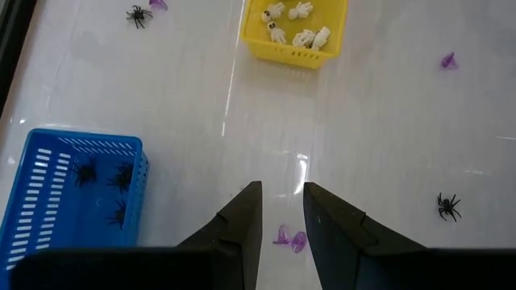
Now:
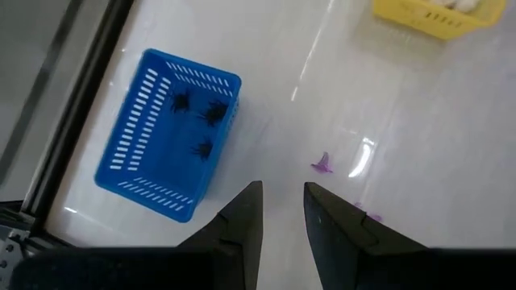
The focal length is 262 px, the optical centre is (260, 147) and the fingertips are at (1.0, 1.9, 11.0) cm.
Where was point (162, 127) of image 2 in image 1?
[69, 204]
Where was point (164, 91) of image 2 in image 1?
[64, 166]
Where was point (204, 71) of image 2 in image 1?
[102, 139]
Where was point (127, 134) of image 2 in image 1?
[25, 224]
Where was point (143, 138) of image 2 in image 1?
[47, 223]
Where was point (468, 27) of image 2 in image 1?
[323, 58]
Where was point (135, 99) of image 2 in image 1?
[28, 184]
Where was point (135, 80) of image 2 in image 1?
[24, 165]
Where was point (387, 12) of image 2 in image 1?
[265, 55]
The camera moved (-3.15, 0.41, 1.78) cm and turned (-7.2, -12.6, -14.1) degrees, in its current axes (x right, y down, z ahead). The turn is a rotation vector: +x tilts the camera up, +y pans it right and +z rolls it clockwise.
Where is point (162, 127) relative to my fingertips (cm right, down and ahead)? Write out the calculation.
Same point in image 1: (69, 204)
Lens distortion: small, but there's too little parallax to triangulate reliably
Depth ≈ 31.5 cm
Right of the camera = (x − centre x) × depth ÷ focal length = (162 − 260) × 31.5 ÷ 262 = -11.8 cm
Down from the camera = (y − centre y) × depth ÷ focal length = (127 − 147) × 31.5 ÷ 262 = -2.4 cm
From the fingertips = (right, down, depth) − fingertips = (-11.8, -2.4, 31.5) − (1.0, 1.9, 11.0) = (-12.8, -4.3, 20.5) cm
Between the fingers? no
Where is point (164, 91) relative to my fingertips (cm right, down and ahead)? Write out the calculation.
Same point in image 1: (64, 166)
Lens distortion: small, but there's too little parallax to triangulate reliably
Depth ≈ 31.1 cm
Right of the camera = (x − centre x) × depth ÷ focal length = (164 − 260) × 31.1 ÷ 262 = -11.4 cm
Down from the camera = (y − centre y) × depth ÷ focal length = (91 − 147) × 31.1 ÷ 262 = -6.6 cm
From the fingertips = (right, down, depth) − fingertips = (-11.4, -6.6, 31.1) − (1.0, 1.9, 11.0) = (-12.4, -8.5, 20.1) cm
Between the fingers? no
